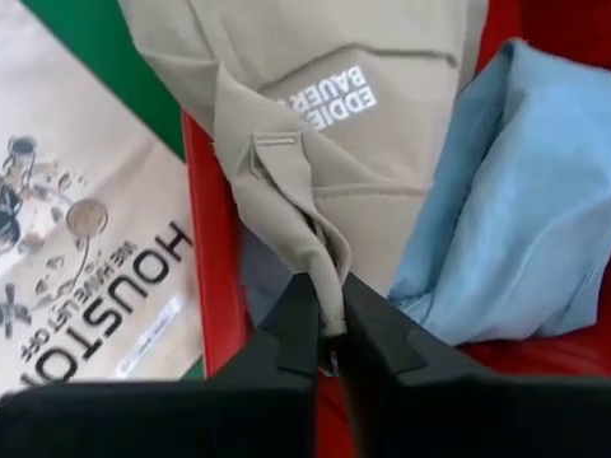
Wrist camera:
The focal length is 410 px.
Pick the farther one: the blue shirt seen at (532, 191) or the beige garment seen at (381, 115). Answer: The blue shirt
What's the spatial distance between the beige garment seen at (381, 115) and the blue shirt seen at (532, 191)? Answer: 10 inches
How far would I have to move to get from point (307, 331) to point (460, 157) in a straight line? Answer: 13 inches
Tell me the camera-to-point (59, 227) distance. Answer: 13 inches
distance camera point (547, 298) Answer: 14 inches
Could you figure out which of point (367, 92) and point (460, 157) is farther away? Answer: Point (460, 157)
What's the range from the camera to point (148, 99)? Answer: 15 inches
